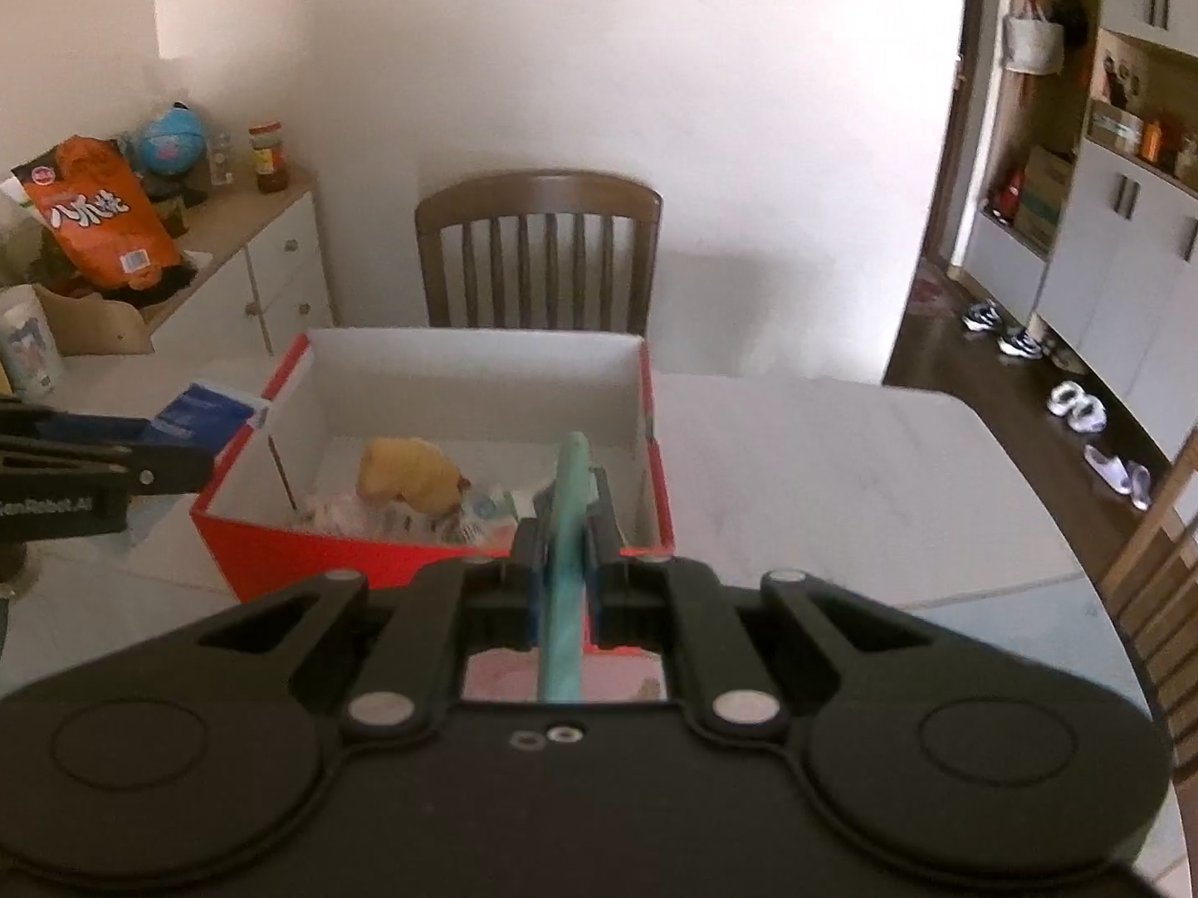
* **object width the yellow plush toy:** 44 mm
* **the yellow plush toy major axis length:** 71 mm
* **larger camera distance the orange snack bag or the yellow plush toy:** the orange snack bag
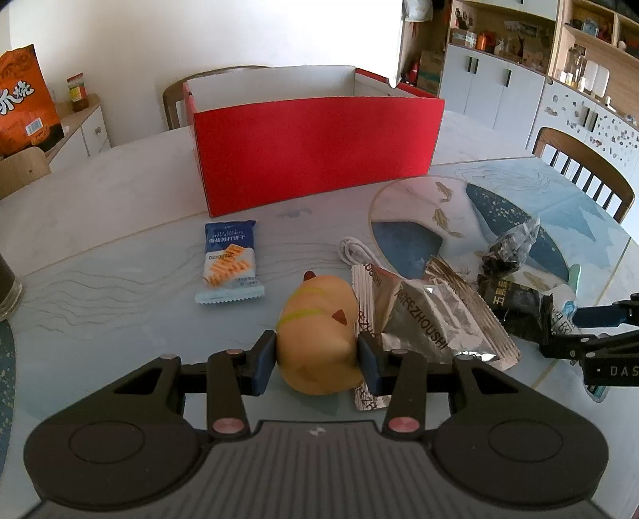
* **larger camera distance the yellow plush toy or the blue biscuit packet:** the blue biscuit packet
